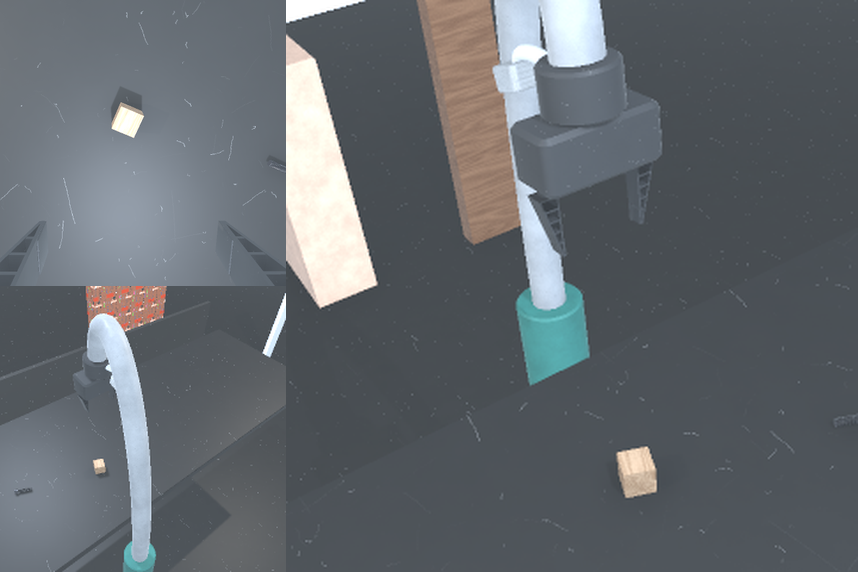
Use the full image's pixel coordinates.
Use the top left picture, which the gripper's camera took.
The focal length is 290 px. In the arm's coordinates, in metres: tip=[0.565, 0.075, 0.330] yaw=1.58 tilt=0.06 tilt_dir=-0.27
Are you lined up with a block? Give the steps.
Block: pixel (127, 120)
Where the gripper would land: (121, 112)
Error right in the image: about 0.008 m
Error up in the image: about -0.010 m
Image right, in the arm's axes = (cos(yaw), sin(yaw)) = (cos(1.58), sin(1.58)) = (-0.009, 1.000)
Image up, in the arm's axes = (-sin(yaw), cos(yaw)) = (-1.000, -0.009)
Move = error right * image right + error up * image up = 0.008 * (-0.009, 1.000) + (-0.010) * (-1.000, -0.009) = (0.010, 0.008) m
Goal = tip + move = (0.565, 0.075) + (0.010, 0.008) = (0.575, 0.083) m
Distance to move = sqrt(0.010^2 + 0.008^2) = 0.013 m
Lined up (within 0.02 m)? 0.013 < 0.02, so yes
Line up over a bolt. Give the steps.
Bolt: pixel (285, 170)
Where the gripper would land: (121, 112)
Error right in the image: about 0.251 m
Error up in the image: about -0.092 m
Image right, in the arm's axes = (cos(yaw), sin(yaw)) = (cos(1.58), sin(1.58)) = (-0.009, 1.000)
Image up, in the arm's axes = (-sin(yaw), cos(yaw)) = (-1.000, -0.009)
Move = error right * image right + error up * image up = 0.251 * (-0.009, 1.000) + (-0.092) * (-1.000, -0.009) = (0.090, 0.252) m
Goal = tip + move = (0.565, 0.075) + (0.090, 0.252) = (0.655, 0.327) m
Distance to move = sqrt(0.090^2 + 0.252^2) = 0.268 m
Lined up already (within 0.02 m)? 0.268 >= 0.02, so no
